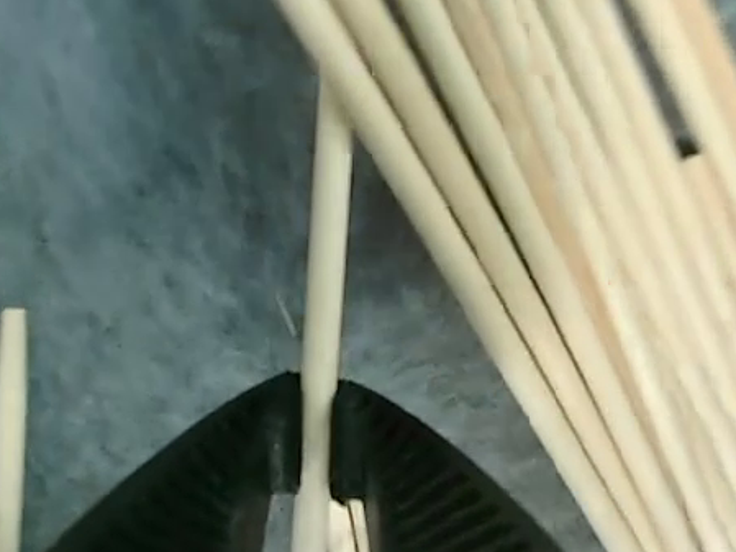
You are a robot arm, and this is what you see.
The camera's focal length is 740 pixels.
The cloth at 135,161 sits 13.2 cm from the camera.
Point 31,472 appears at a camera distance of 14.1 cm.
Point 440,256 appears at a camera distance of 13.5 cm.
